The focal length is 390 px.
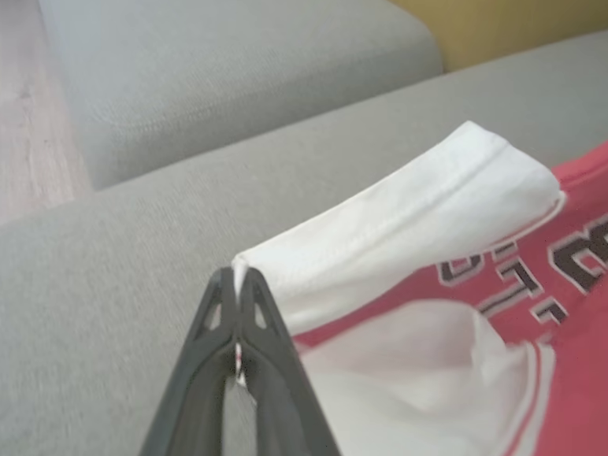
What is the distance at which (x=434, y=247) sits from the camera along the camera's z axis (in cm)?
14.6

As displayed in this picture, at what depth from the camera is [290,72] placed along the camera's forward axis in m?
0.529

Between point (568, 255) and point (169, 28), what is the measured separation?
568mm

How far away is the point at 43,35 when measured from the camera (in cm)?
146.0

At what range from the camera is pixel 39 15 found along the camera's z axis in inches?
63.21

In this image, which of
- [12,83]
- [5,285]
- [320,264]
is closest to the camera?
[320,264]

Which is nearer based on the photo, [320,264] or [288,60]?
[320,264]

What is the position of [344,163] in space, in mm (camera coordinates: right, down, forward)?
(33, -55, 341)

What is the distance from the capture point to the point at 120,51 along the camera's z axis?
53.3 cm

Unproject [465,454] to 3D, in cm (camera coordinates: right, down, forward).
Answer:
(7.0, 10.0, 17.6)

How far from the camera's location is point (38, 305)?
238 millimetres

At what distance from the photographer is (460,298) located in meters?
0.244

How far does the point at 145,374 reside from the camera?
0.207 metres

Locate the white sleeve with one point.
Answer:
(409, 214)

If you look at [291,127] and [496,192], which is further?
[291,127]

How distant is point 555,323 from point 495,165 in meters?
0.139

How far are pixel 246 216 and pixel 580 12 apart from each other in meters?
0.661

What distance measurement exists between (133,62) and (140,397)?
475 millimetres
